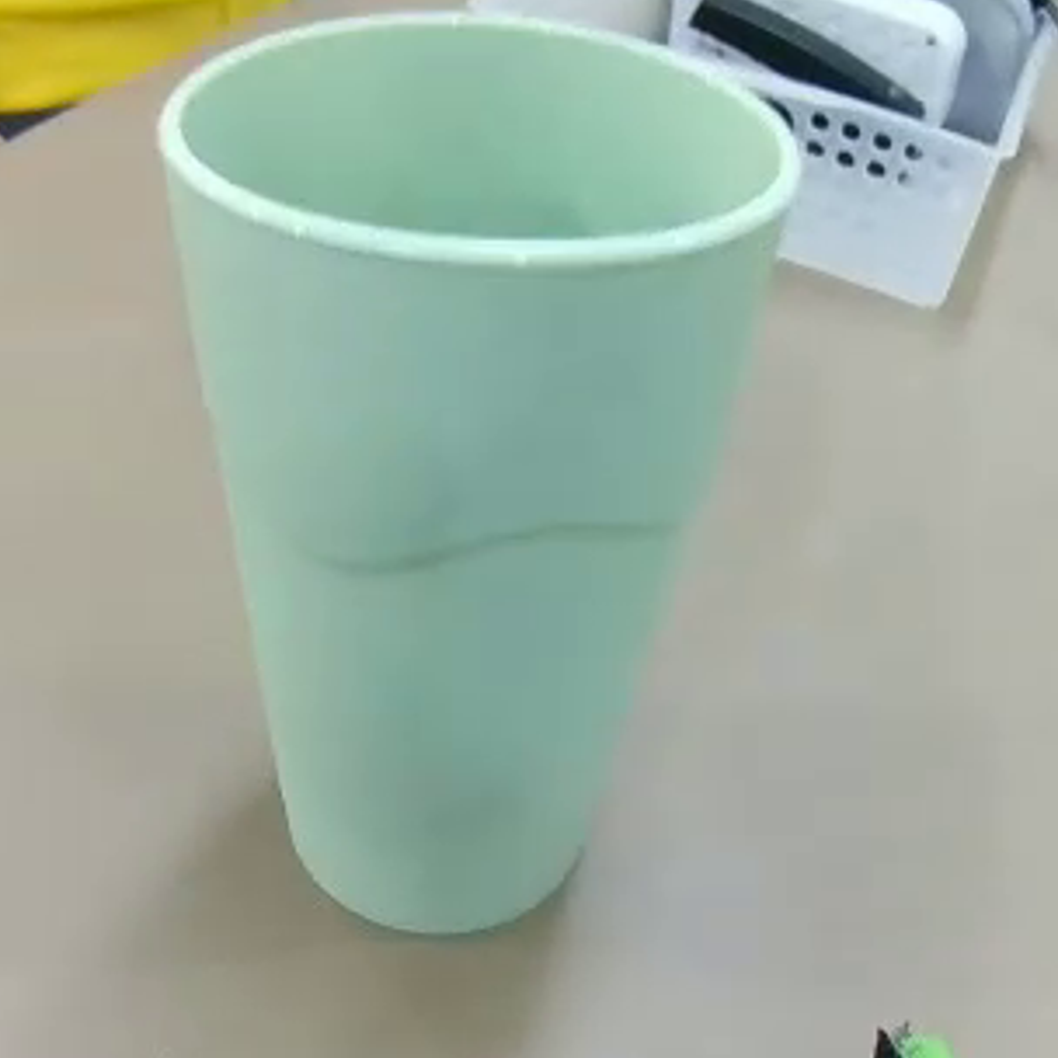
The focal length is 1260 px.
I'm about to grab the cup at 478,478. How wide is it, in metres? About 0.072 m, judging by the image.
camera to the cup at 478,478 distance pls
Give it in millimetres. Maybe 155 mm.
